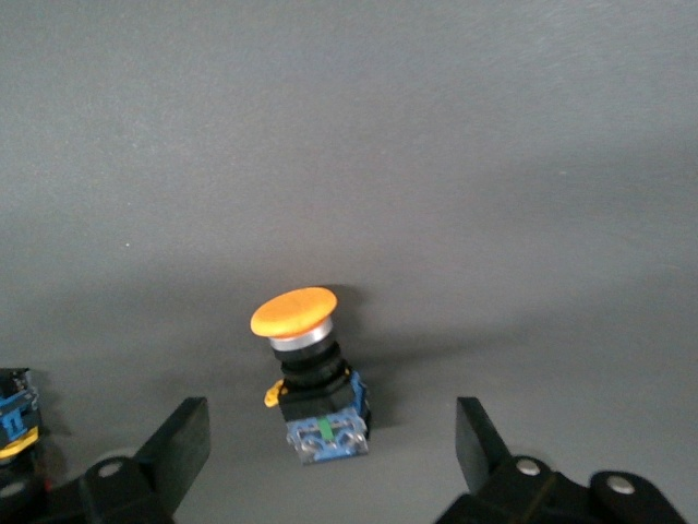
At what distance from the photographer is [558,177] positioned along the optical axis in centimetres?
18.1

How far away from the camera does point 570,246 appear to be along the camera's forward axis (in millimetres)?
188

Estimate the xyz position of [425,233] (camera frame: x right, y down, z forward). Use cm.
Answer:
(3.4, -1.4, 19.3)

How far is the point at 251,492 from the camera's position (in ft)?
0.788

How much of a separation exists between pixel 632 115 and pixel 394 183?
0.101 meters

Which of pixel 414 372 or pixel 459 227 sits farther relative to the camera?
pixel 414 372

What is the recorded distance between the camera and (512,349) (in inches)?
7.99

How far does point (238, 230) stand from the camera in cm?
20.1

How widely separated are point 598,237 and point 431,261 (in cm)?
7.4

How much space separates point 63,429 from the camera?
0.240m

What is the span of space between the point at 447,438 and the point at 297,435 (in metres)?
0.080

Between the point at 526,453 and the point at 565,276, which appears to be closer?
the point at 565,276

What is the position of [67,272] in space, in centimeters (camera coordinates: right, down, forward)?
(-14.6, 0.5, 21.4)

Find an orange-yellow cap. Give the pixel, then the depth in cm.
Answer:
(295,312), 18.4 cm

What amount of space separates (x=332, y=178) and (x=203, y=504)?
0.204 m

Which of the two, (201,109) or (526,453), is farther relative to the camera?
(526,453)

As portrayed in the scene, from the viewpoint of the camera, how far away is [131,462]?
11.0cm

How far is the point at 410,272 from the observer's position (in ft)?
0.650
